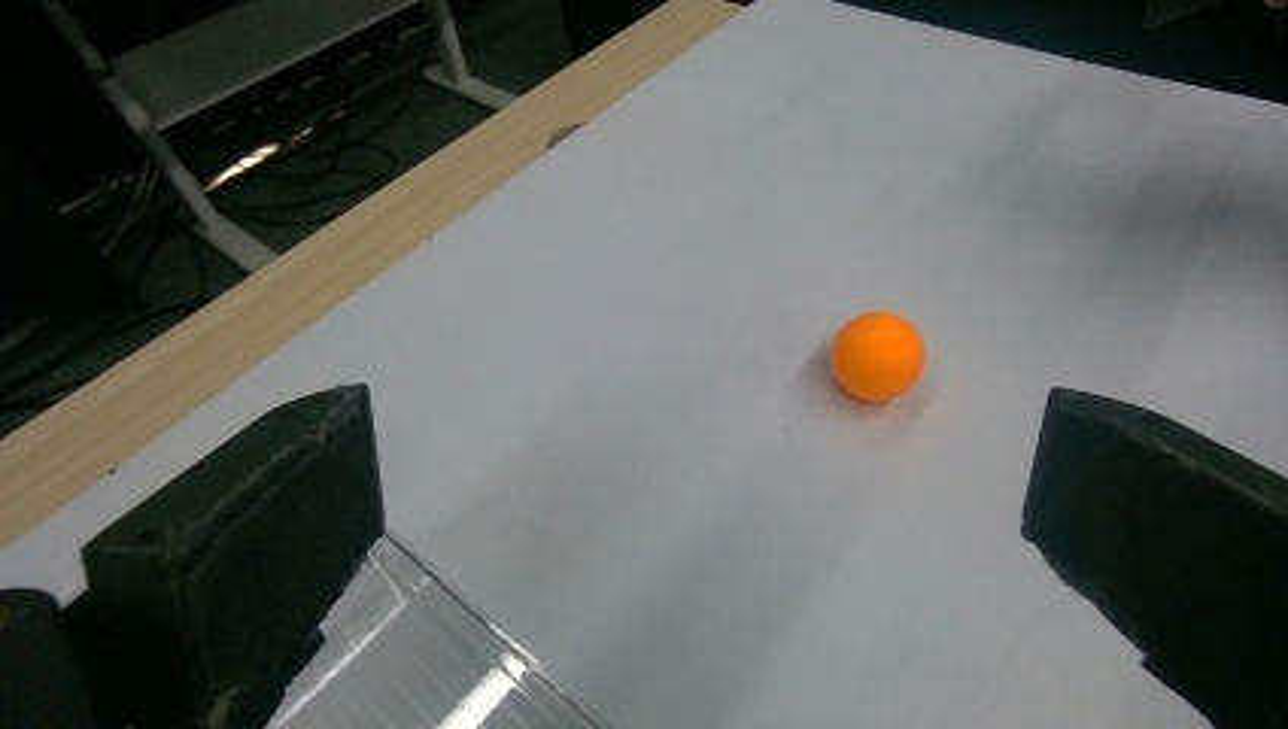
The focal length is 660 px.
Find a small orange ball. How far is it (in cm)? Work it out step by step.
Pixel: (879, 347)
Edge pixels: (836, 377), (918, 336)
Span in pixels = √((918 - 836)² + (377 - 336)²) = 92 px
Actual span ≈ 3.8 cm
Distance = focal length × actual span / span in pixels = 660 × 3.8 / 92 = 27.3 cm
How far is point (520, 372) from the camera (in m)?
0.326
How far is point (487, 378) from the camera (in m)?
0.325
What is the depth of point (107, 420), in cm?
33.5
